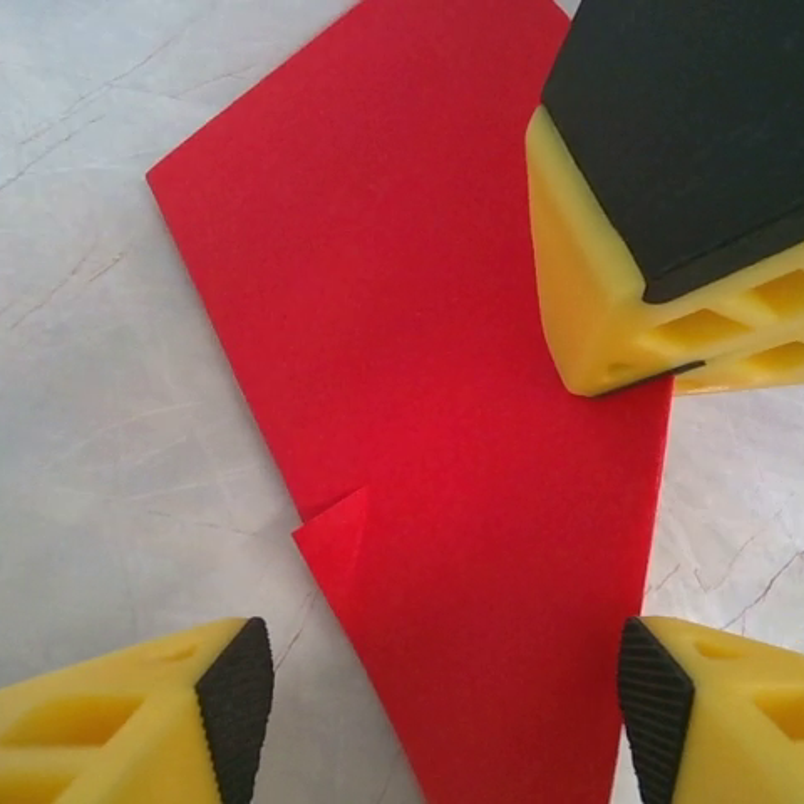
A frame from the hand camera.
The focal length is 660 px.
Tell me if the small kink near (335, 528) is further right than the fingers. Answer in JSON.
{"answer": false}

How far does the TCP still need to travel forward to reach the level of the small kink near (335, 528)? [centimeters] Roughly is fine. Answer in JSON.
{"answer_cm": 4}

